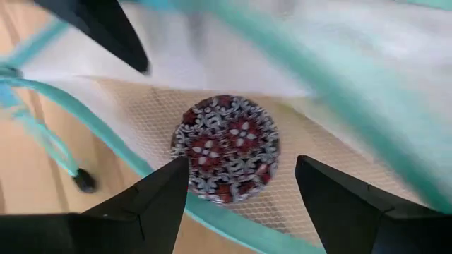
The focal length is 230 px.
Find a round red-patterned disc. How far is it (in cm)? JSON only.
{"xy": [225, 147], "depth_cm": 12.5}
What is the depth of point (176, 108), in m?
0.167
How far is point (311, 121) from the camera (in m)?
0.158
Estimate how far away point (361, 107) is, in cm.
15.7
